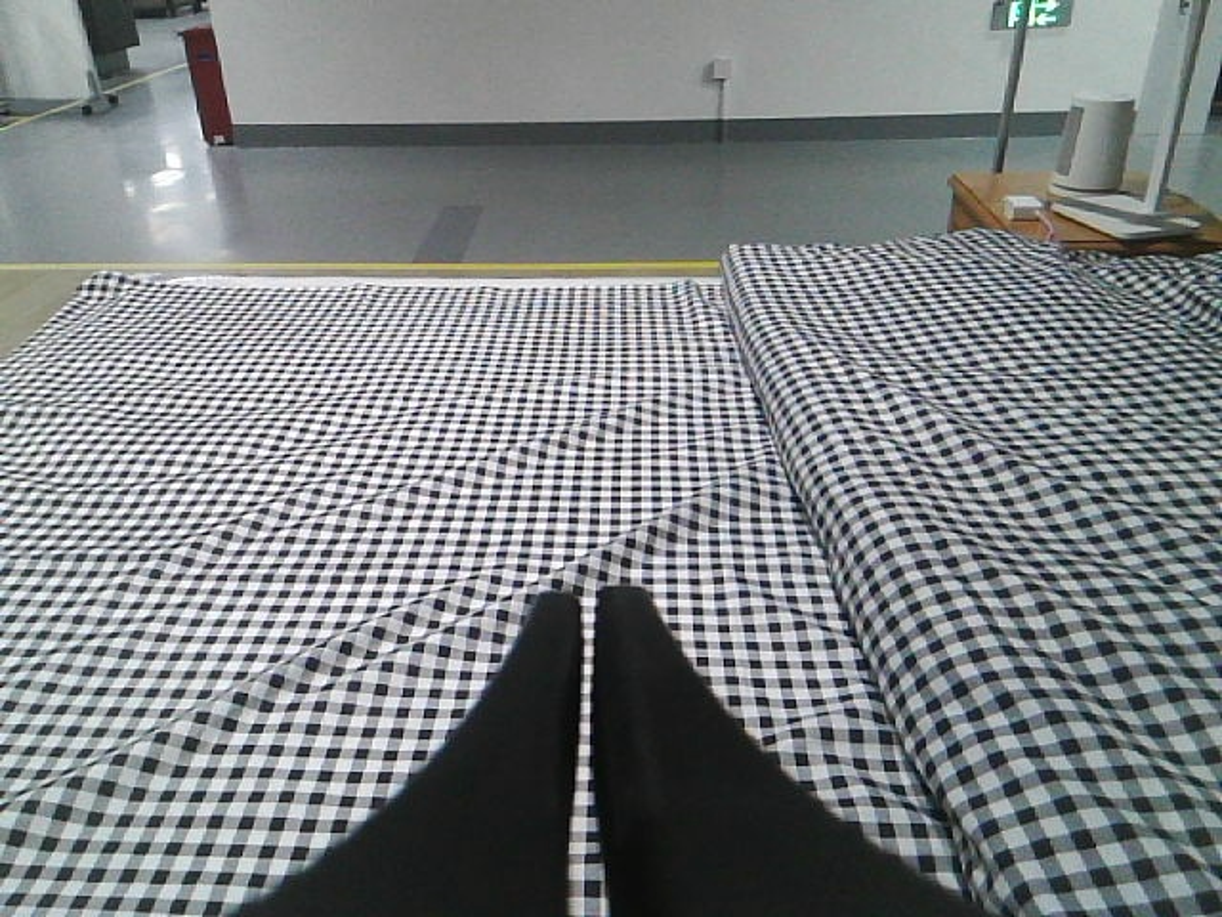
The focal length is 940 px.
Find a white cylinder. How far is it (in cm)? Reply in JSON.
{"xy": [1096, 134], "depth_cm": 181.5}
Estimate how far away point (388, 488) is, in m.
0.991
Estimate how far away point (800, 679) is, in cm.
73.3
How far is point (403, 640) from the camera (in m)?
0.776
